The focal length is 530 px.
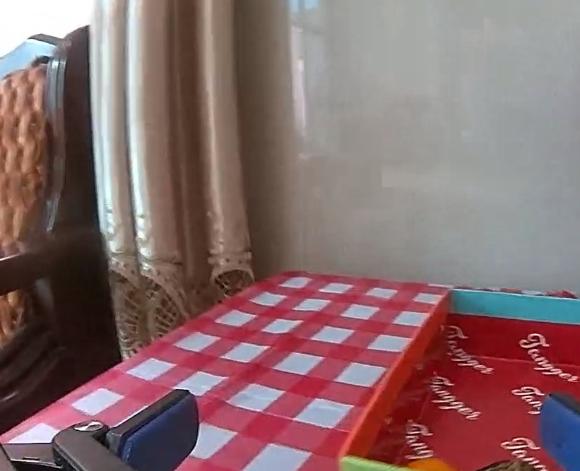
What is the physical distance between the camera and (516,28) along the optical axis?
1.716 feet

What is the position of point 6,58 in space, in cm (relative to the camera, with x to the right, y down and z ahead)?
(-56.4, -34.5, 88.4)

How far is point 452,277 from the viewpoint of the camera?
0.615 meters

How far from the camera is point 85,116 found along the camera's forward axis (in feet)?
2.386

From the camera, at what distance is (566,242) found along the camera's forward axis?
537mm

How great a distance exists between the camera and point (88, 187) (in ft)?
2.426

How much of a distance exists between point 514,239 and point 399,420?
36.2 cm

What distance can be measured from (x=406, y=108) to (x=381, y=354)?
319 millimetres

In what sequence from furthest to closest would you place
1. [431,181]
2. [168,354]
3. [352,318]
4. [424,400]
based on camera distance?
1. [431,181]
2. [352,318]
3. [168,354]
4. [424,400]

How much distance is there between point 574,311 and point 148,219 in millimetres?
486

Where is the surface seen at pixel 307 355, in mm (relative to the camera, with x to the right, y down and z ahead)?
(14, 99, 428)

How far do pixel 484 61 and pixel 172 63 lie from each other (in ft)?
1.234

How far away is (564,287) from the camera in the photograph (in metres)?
0.546

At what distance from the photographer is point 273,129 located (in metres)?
0.702

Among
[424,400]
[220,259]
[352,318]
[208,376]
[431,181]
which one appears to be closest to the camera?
[424,400]

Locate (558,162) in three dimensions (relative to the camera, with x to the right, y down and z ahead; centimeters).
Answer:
(29.4, -8.6, 52.7)

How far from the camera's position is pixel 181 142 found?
65.7 cm

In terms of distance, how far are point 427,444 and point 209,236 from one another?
18.04 inches

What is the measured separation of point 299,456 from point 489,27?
19.49 inches

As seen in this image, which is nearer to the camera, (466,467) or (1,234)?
(466,467)

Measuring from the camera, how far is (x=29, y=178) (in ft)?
2.407

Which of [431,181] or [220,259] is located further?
[220,259]

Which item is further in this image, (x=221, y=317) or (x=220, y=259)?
(x=220, y=259)
